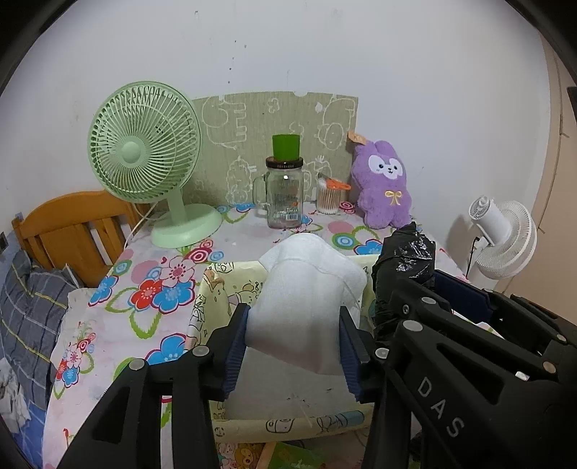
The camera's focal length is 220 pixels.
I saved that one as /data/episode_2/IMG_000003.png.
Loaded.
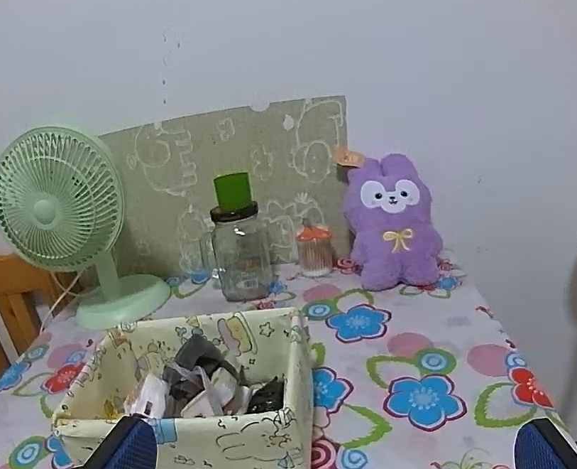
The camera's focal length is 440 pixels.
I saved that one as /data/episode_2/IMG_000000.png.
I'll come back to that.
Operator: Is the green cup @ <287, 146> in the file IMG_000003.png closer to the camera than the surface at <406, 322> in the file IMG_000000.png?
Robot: yes
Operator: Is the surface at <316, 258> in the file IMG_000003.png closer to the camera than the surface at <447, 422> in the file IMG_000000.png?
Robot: yes
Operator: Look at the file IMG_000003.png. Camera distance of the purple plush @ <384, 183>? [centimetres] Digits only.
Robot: 43.6
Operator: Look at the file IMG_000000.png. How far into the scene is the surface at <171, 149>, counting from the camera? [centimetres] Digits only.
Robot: 74.3
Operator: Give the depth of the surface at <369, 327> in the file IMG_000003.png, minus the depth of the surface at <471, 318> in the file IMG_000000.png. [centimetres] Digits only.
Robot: -31.0
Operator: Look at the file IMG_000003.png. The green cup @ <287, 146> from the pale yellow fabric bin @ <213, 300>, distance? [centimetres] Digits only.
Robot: 30.1
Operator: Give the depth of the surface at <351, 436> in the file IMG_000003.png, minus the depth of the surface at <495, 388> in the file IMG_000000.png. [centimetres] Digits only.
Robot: -22.8
